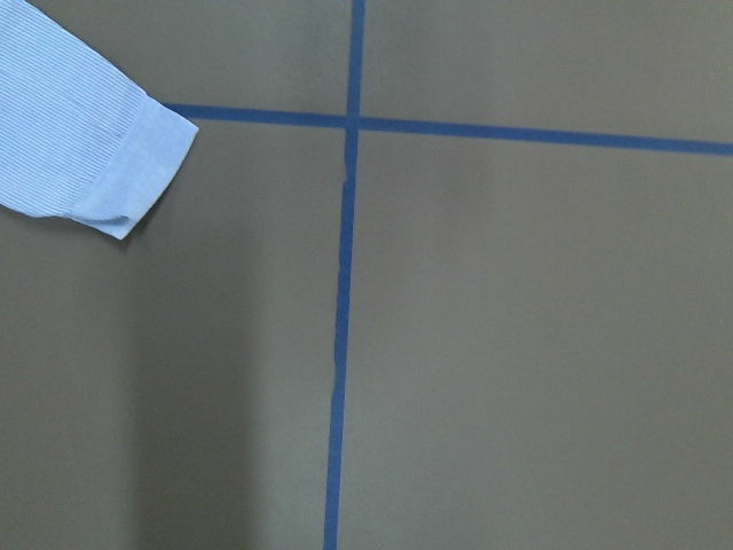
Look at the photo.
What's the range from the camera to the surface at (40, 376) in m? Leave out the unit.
0.386
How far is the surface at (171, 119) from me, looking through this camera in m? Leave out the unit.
0.394
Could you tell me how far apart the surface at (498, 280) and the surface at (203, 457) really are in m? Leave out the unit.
0.259
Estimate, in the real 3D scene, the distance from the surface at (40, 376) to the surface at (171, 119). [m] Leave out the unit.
0.211
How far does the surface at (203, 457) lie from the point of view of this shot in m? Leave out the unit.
0.392
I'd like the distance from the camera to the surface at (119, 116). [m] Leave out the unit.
0.393
